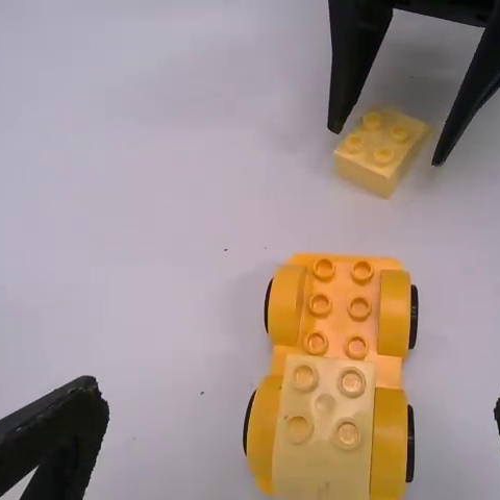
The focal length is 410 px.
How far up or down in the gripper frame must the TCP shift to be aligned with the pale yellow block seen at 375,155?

Up 1.2 in

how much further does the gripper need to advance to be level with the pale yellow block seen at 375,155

4.8 in

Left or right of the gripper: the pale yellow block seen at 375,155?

Right

